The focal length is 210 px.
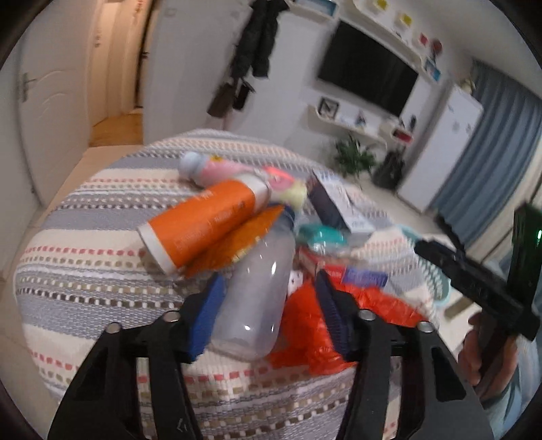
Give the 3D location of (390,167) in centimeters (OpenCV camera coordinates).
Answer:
(145.8, -69.0, 216.9)

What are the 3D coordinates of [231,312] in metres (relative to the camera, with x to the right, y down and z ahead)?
(-0.027, 0.061, 0.131)

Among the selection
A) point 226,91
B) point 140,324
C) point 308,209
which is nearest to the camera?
point 140,324

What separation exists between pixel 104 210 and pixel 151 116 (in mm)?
1628

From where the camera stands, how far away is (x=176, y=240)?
158mm

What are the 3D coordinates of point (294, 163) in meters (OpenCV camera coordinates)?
(0.050, -0.127, 0.426)

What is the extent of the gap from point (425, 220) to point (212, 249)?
112.28 inches

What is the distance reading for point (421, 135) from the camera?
1979 mm

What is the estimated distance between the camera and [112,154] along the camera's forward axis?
1.463m

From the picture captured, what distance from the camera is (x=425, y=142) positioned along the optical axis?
6.093ft

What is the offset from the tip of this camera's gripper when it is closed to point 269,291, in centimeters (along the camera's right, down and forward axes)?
(-0.1, 1.7, 2.2)

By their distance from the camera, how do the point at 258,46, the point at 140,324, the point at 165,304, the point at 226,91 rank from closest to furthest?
the point at 140,324, the point at 165,304, the point at 258,46, the point at 226,91

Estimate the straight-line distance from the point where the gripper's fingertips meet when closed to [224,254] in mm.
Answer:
52

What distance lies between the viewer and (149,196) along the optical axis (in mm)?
249

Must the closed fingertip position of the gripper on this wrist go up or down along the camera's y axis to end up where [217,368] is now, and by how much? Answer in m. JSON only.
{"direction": "down", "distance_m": 0.087}

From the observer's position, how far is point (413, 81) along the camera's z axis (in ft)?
4.543

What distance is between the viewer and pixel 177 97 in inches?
51.27

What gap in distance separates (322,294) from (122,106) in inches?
136.16

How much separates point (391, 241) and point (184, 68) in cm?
168.8

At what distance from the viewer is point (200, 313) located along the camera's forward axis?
8.0 cm

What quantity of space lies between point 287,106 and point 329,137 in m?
0.541

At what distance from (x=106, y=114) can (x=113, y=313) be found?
3410 millimetres

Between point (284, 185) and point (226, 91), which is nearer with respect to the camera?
point (284, 185)

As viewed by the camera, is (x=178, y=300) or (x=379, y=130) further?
(x=379, y=130)

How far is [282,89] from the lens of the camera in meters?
1.446

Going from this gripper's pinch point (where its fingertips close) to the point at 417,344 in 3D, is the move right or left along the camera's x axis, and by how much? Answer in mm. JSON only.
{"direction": "right", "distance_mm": 55}

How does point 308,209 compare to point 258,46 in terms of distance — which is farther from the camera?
point 258,46
